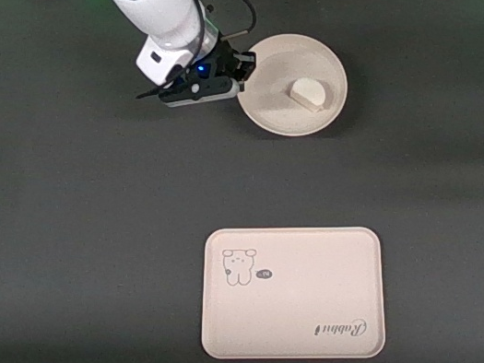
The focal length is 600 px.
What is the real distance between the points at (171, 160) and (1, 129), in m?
0.345
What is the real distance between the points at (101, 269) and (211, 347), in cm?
24.0
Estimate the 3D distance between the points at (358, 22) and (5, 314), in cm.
85.0
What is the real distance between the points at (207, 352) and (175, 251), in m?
0.183
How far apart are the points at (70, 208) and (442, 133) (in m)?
0.699
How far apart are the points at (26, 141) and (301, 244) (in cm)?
56.1
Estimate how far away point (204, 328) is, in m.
1.006
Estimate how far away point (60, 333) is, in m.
1.019
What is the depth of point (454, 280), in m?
1.023
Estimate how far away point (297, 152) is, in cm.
111.8
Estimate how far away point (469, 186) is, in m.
1.077
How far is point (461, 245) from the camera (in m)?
1.043
